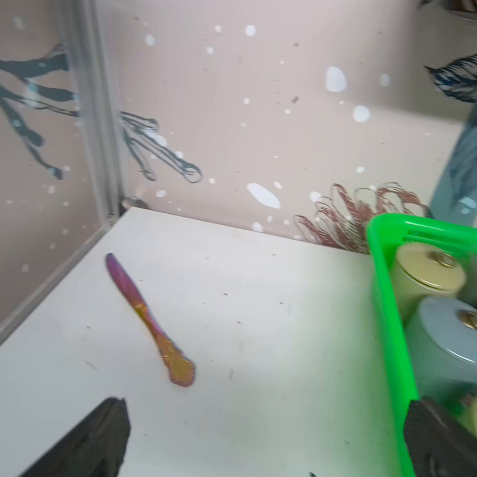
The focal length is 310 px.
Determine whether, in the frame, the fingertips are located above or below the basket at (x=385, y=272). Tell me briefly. The fingertips appear below the basket at (x=385, y=272) in the frame.
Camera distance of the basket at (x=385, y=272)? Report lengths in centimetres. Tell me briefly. I'd say 33.9 cm.
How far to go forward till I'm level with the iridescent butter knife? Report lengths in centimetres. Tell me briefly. Estimated 22.1 cm.
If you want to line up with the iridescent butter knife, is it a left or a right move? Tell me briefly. For the iridescent butter knife, it's left.
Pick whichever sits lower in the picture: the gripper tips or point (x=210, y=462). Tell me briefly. Point (x=210, y=462) is lower in the picture.
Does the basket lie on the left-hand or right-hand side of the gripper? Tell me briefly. Should be right.
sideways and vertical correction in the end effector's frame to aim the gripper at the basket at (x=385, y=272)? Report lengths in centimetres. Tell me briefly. Move the gripper 13.0 cm right and 9.8 cm down.
